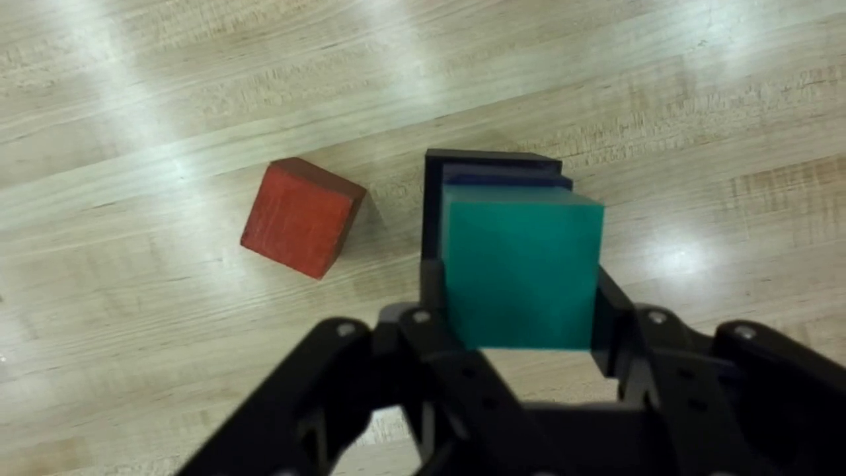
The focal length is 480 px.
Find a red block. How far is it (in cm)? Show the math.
Position in the image: (307, 203)
Endpoints: (257, 196), (346, 235)
Apparent size = sqrt((346 - 257)**2 + (235 - 196)**2) = 97 px
Actual size ~ 5.2 cm
Depth = focal length * actual size / apparent size = 480 * 5.2 / 97 = 25.7 cm
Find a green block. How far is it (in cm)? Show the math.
Position in the image: (521, 232)
Endpoints: (445, 266), (597, 269)
Apparent size = sqrt((597 - 445)**2 + (269 - 266)**2) = 152 px
Actual size ~ 4.6 cm
Depth = focal length * actual size / apparent size = 480 * 4.6 / 152 = 14.5 cm
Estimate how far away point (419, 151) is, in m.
0.304
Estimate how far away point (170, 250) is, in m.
0.328
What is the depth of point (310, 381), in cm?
9.7
